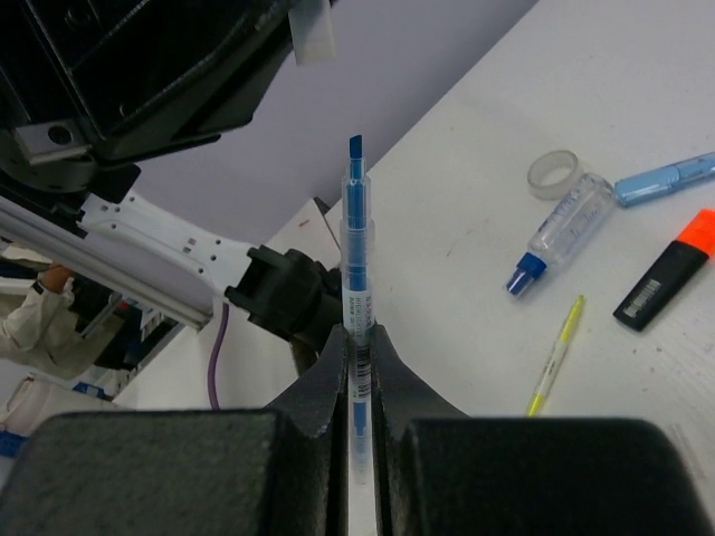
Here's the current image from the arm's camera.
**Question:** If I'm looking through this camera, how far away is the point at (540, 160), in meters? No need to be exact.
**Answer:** About 0.45 meters from the camera.

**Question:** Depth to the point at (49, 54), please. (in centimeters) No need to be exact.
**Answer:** 13 centimeters from the camera.

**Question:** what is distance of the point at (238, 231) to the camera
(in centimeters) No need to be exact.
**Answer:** 74 centimeters, roughly.

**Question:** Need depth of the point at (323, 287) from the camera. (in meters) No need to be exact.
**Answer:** Maybe 0.53 meters.

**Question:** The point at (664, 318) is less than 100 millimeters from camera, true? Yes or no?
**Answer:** No

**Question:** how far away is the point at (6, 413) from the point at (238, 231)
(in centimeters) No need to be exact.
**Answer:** approx 49 centimeters

